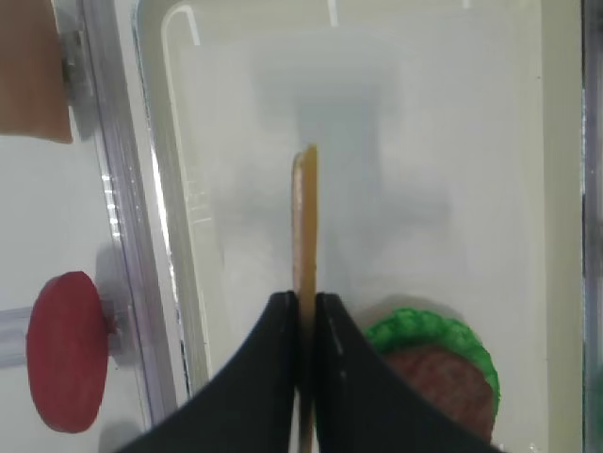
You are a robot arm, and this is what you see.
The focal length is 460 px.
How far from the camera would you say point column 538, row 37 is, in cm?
28.6 centimeters
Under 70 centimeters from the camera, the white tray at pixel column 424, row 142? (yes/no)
yes
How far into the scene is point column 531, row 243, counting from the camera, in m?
0.308 meters
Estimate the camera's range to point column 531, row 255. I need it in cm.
30.9 centimeters
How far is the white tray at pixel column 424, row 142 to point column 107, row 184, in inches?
7.6 inches
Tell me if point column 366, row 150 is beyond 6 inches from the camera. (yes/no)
yes
